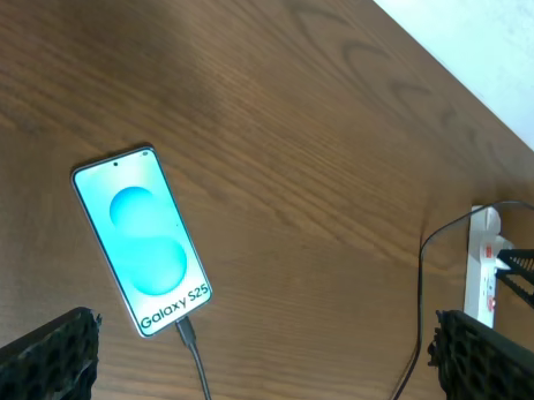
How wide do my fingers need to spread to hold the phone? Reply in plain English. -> About 6.7 centimetres across.
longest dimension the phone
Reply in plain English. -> around 14.3 centimetres
